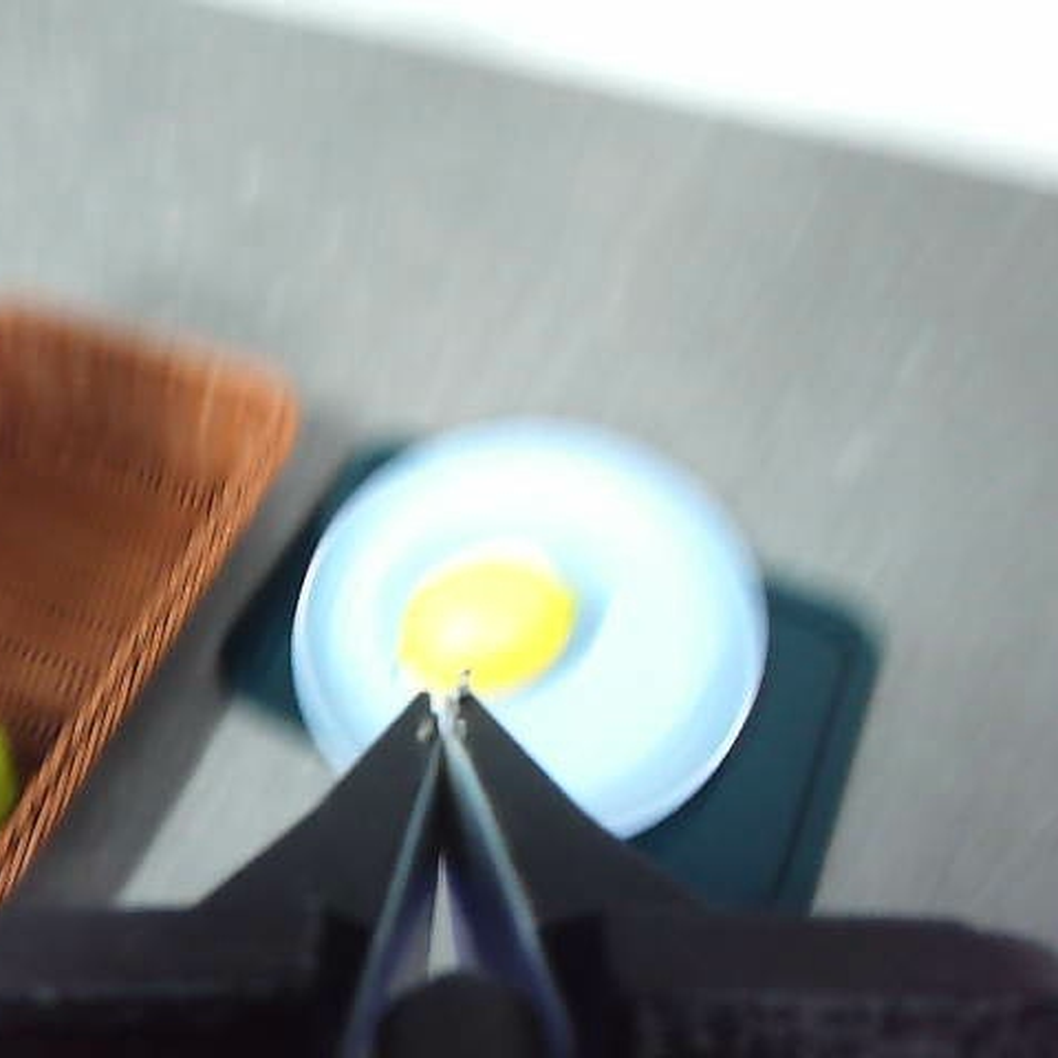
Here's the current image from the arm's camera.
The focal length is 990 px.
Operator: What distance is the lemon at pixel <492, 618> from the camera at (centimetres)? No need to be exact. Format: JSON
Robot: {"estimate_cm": 40}
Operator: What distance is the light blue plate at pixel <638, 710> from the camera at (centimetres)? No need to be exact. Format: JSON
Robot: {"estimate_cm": 42}
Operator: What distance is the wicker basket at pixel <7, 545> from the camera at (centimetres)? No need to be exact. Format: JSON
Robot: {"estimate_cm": 48}
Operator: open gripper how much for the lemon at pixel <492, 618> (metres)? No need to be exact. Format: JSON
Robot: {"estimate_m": 0.07}
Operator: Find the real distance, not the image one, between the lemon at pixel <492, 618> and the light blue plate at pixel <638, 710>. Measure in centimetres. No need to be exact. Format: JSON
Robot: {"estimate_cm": 8}
